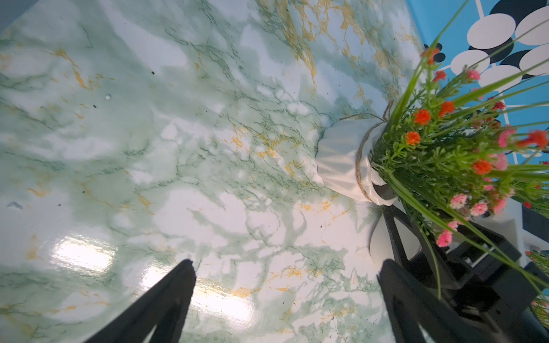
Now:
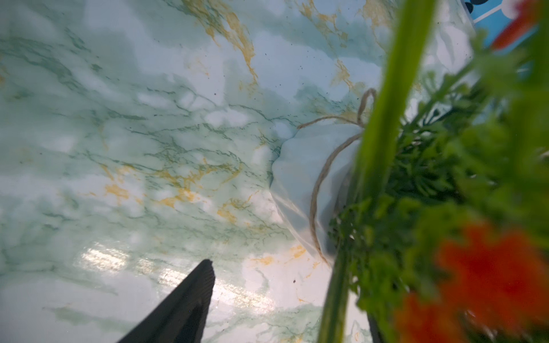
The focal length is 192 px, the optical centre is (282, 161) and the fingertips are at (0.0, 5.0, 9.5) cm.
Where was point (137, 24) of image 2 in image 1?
[263, 47]
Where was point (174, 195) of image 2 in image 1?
[264, 150]
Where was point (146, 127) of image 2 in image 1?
[257, 106]
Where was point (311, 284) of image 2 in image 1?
[330, 232]
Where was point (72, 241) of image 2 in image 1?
[210, 168]
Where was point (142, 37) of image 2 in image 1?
[264, 55]
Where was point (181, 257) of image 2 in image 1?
[262, 193]
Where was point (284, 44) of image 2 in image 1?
[332, 69]
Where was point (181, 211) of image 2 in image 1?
[266, 162]
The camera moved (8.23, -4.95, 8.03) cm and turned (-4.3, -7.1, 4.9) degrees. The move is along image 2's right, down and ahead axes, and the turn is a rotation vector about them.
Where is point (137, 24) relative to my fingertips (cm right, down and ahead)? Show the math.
In image 1: (263, 47)
Lens distortion: small
Corrected for the turn = (263, 47) rotated by (4.3, 7.1, -4.9) degrees = (276, 29)
Shift in x = 276 - 137 = 139 px
Pixels from centre = 276 - 282 = -6 px
Depth = (focal length * move right - pixels from centre * move ahead) / shift = (192 * 8.23 - (-6) * 8.03) / 139 = (1580.16 - (-48.18)) / 139 = 1628.34 / 139 = 11.7 cm
Right of the camera ~ -9.0 cm
Down from the camera ~ -7.9 cm
Offset = (right, down, depth) - fingertips = (-9.0, -7.9, 11.7) - (0.0, 5.0, 9.5) = (-9.0, -12.9, 2.2) cm
Between the fingers? no
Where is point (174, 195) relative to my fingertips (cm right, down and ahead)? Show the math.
In image 1: (264, 150)
Lens distortion: small
Corrected for the turn = (264, 150) rotated by (4.3, 7.1, -4.9) degrees = (286, 136)
Shift in x = 286 - 174 = 112 px
Pixels from centre = 286 - 282 = 4 px
Depth = (focal length * move right - pixels from centre * move ahead) / shift = (192 * 8.23 - 4 * 8.03) / 112 = (1580.16 - 32.12) / 112 = 1548.04 / 112 = 13.8 cm
Right of the camera = (x - centre x) * depth / focal length = (174 - 282) * 13.8 / 192 = -7.8 cm
Down from the camera = (y - centre y) * depth / focal length = (195 - 161) * 13.8 / 192 = 2.4 cm
Offset = (right, down, depth) - fingertips = (-7.8, 2.4, 13.8) - (0.0, 5.0, 9.5) = (-7.8, -2.6, 4.3) cm
Between the fingers? no
